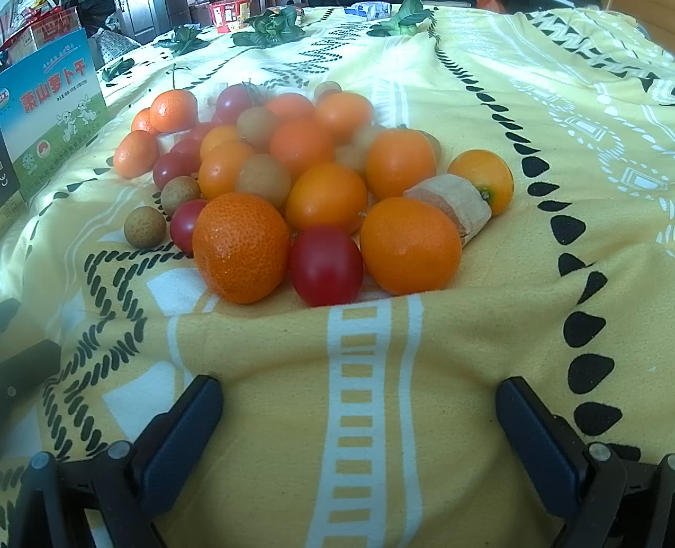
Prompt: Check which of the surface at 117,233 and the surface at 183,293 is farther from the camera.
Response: The surface at 117,233.

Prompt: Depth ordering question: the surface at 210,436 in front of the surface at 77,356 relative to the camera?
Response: Yes.

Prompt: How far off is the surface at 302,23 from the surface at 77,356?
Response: Approximately 895 millimetres.

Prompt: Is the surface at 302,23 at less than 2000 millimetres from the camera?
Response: Yes.

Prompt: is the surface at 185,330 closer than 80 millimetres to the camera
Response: No.

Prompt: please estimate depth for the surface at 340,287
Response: Approximately 113 millimetres.

